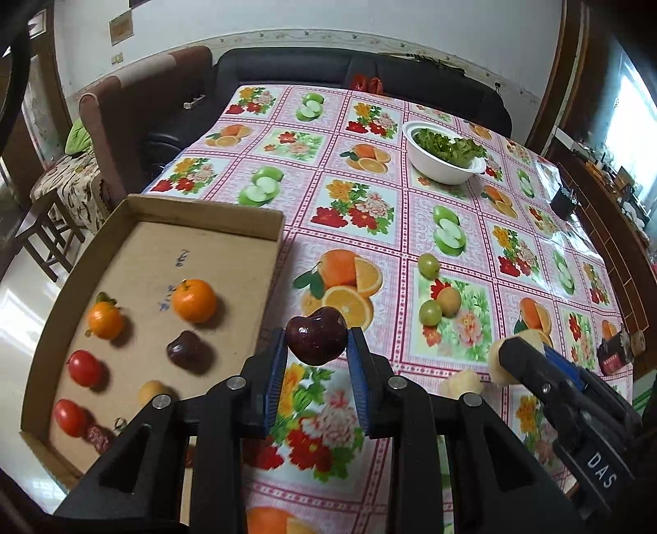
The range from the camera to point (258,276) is 230mm.
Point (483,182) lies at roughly 377mm from the camera.
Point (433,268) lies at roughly 235mm from the camera.
